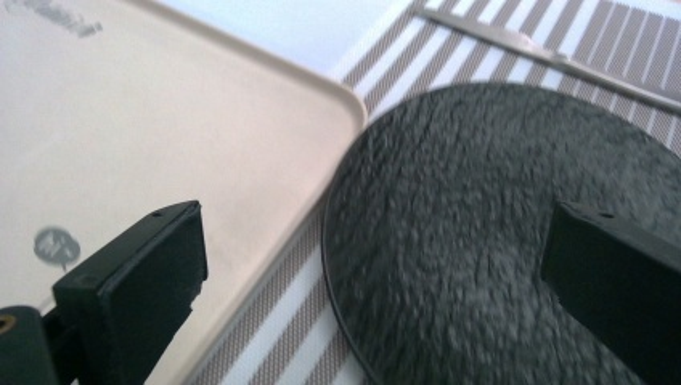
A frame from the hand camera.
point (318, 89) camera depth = 0.246 metres
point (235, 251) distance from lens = 0.195 metres
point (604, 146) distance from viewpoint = 0.203 metres
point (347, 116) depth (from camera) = 0.236 metres
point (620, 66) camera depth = 0.259 metres
